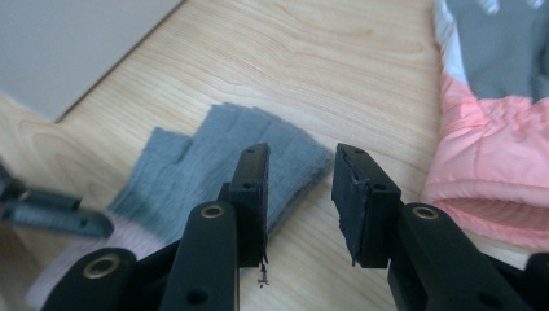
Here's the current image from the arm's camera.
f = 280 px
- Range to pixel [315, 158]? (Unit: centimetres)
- 17.9 cm.
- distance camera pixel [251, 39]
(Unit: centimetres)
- 25.0 cm.
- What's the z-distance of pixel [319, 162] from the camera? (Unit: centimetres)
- 17.8 cm.
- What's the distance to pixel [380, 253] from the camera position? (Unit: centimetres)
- 7.6 cm.
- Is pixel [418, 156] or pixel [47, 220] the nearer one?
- Pixel [47, 220].
